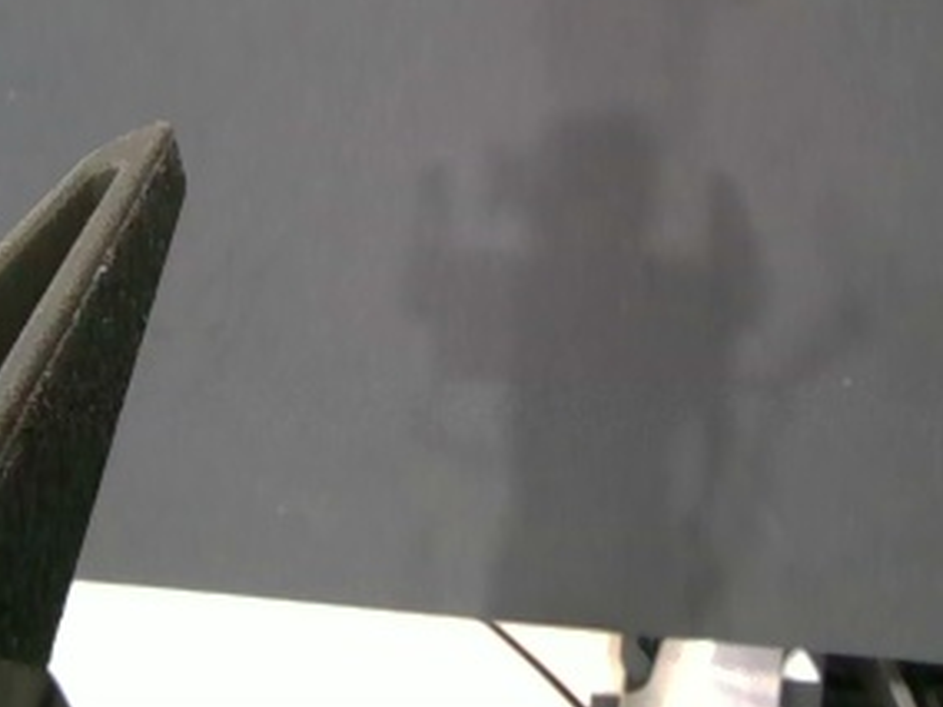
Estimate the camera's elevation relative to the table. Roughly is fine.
41 centimetres
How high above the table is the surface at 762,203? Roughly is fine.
0 centimetres
